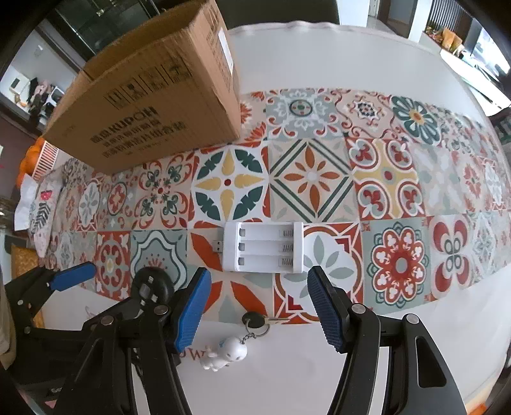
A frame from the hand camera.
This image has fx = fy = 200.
Does a band rising from the image's bottom edge touch the white battery charger before it touches the white figure keychain?
a. no b. yes
a. no
If a horizontal line sweeps down the photo from its top edge, which would it touch first, the white figure keychain or the white battery charger?
a. the white figure keychain b. the white battery charger
b. the white battery charger
